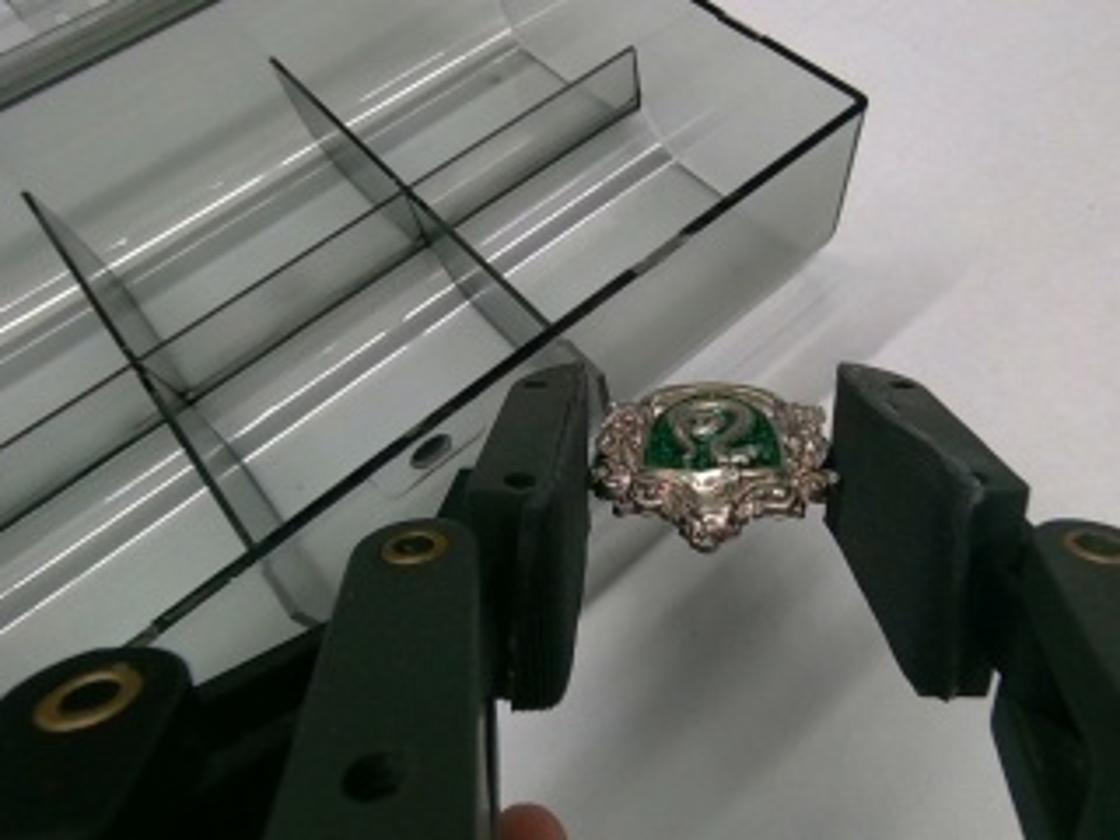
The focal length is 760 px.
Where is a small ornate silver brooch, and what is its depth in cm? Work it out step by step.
Pixel: (715, 463)
Opposite edges: (593, 467), (827, 467)
Span in pixels = 827 - 593 = 234 px
Real span ≈ 3.0 cm
Depth = focal length · real span / span in pixels = 760 · 3.0 / 234 = 9.7 cm
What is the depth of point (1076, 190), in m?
0.171
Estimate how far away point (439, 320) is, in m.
0.161
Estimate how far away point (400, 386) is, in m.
0.155
